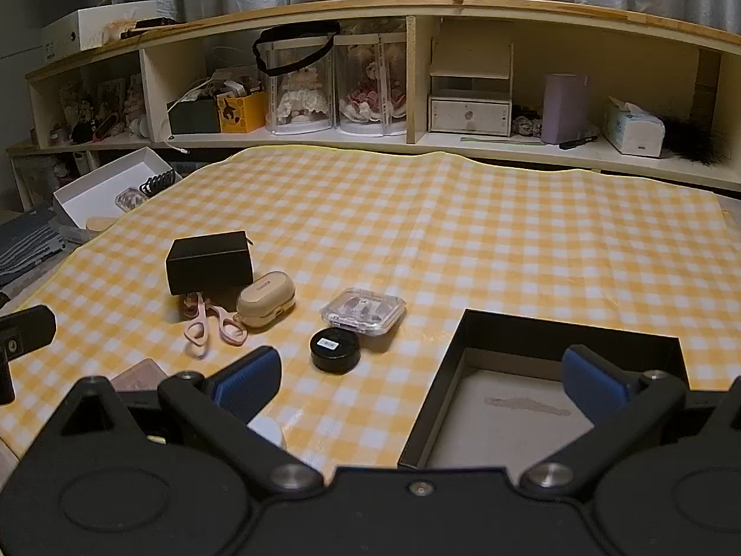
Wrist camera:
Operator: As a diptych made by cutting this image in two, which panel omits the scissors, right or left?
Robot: right
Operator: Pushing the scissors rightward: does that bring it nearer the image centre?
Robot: yes
